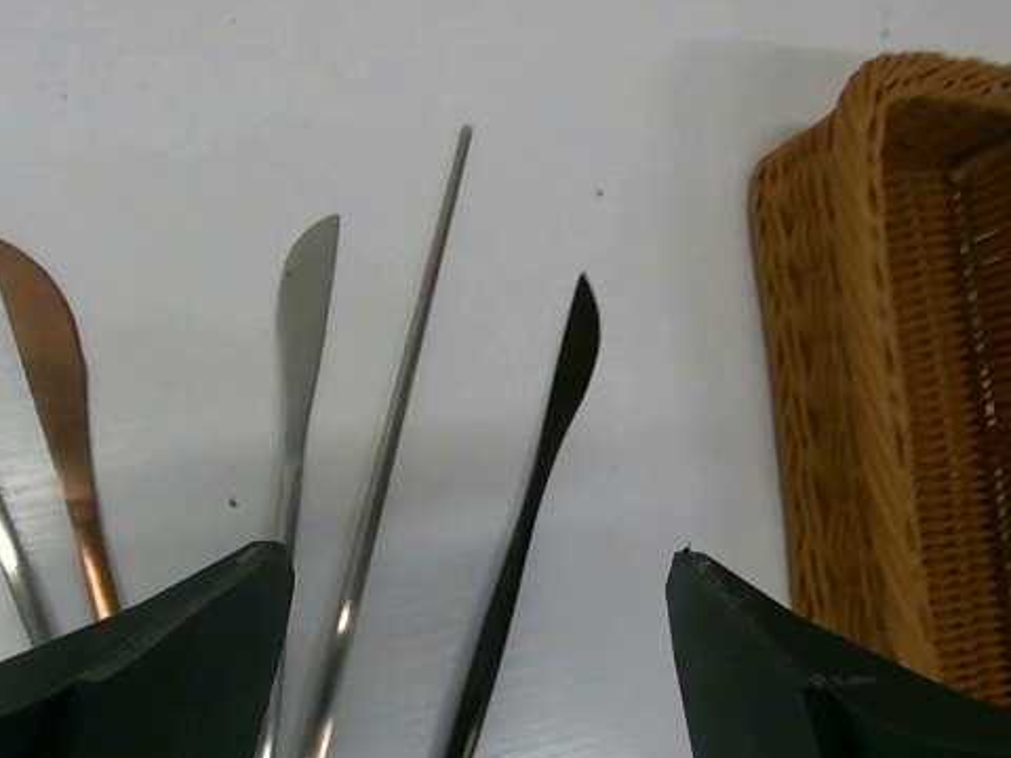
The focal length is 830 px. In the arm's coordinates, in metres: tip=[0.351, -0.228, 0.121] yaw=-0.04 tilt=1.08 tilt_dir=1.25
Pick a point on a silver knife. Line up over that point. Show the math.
Silver knife: pixel (310, 264)
Going straight down, the gripper lands at: (320, 570)
Error right in the picture ≈ -0.008 m
Error up in the picture ≈ 0.091 m
Picture right, in the arm's axes = (cos(yaw), sin(yaw)) = (cos(-0.04), sin(-0.04)) = (0.999, -0.040)
Picture up, in the arm's axes = (-sin(yaw), cos(yaw)) = (0.040, 0.999)
Move = error right · picture right + error up · picture up = -0.008 · (0.999, -0.040) + 0.091 · (0.040, 0.999) = (-0.004, 0.091) m
Target = tip + move = (0.351, -0.228) + (-0.004, 0.091) = (0.347, -0.137) m
Distance to move = √((-0.004)² + 0.091²) = 0.091 m
Already lined up (within 0.02 m)? 0.091 ≥ 0.02, so no
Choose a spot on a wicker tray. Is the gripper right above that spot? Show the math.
Wicker tray: pixel (957, 392)
Going straight down, the gripper lands at: (320, 570)
Error right in the picture ≈ 0.279 m
Error up in the picture ≈ 0.080 m
Picture right, in the arm's axes = (cos(yaw), sin(yaw)) = (cos(-0.04), sin(-0.04)) = (0.999, -0.040)
Picture up, in the arm's axes = (-sin(yaw), cos(yaw)) = (0.040, 0.999)
Move = error right · picture right + error up · picture up = 0.279 · (0.999, -0.040) + 0.080 · (0.040, 0.999) = (0.282, 0.069) m
Target = tip + move = (0.351, -0.228) + (0.282, 0.069) = (0.633, -0.159) m
Distance to move = √(0.282² + 0.069²) = 0.290 m
Lined up (within 0.02 m)? 0.290 ≥ 0.02, so no
